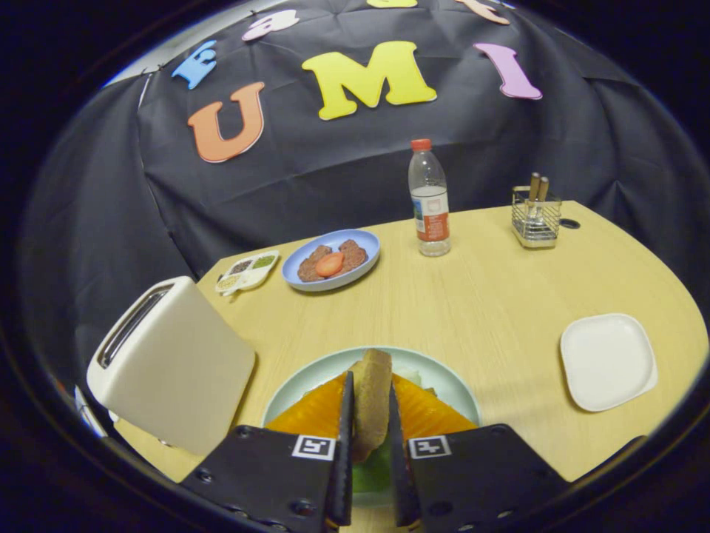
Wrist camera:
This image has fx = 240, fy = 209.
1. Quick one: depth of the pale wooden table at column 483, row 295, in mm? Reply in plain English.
In camera coordinates, the pale wooden table at column 483, row 295 has a depth of 303 mm.
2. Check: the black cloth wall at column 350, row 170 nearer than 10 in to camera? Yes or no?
No
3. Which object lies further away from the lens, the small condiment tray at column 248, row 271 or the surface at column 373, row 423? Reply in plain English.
Of the small condiment tray at column 248, row 271 and the surface at column 373, row 423, the one sitting further away is the small condiment tray at column 248, row 271.
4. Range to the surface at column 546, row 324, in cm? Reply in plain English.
The surface at column 546, row 324 sits 21.8 cm from the camera.
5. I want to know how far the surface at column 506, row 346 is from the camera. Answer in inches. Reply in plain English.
The distance from the camera to the surface at column 506, row 346 is 8.6 in.
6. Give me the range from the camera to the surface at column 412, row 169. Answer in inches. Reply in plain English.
From the viewpoint of this photo, the surface at column 412, row 169 is 13.9 in away.
